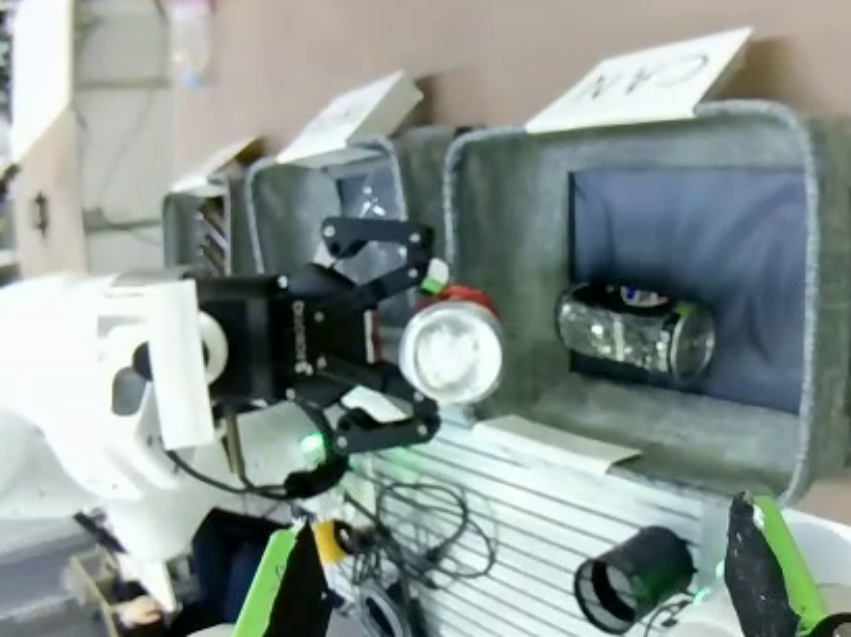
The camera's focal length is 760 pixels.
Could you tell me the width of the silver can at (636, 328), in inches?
Approximately 2.2 in.

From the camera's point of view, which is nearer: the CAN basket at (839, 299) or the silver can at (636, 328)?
The CAN basket.

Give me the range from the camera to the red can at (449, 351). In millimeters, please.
Approximately 395 mm.

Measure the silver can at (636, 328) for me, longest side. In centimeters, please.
Approximately 11.9 cm.

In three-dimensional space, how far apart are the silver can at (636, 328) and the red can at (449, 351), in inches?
Approximately 6.6 in.

